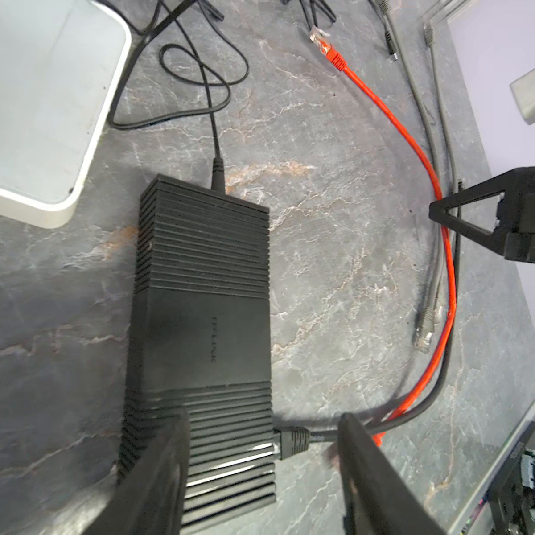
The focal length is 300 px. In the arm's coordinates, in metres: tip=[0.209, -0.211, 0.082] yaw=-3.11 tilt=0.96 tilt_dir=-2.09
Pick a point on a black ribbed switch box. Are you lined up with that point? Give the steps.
Black ribbed switch box: at (199, 366)
Where the gripper would land if it went straight down: (169, 412)
Error right in the image ~ 0.002 m
Error up in the image ~ 0.020 m
Image right, in the arm's axes = (cos(yaw), sin(yaw)) = (cos(-3.11), sin(-3.11)) = (-1.000, -0.032)
Image up, in the arm's axes = (-sin(yaw), cos(yaw)) = (0.032, -1.000)
Move = error right * image right + error up * image up = 0.002 * (-1.000, -0.032) + 0.020 * (0.032, -1.000) = (-0.001, -0.020) m
Target = tip + move = (0.209, -0.211) + (-0.001, -0.020) = (0.208, -0.231) m
Distance to move = sqrt((-0.001)**2 + (-0.020)**2) = 0.02002 m
Lined up (within 0.02 m)? 0.02002 >= 0.02, so no
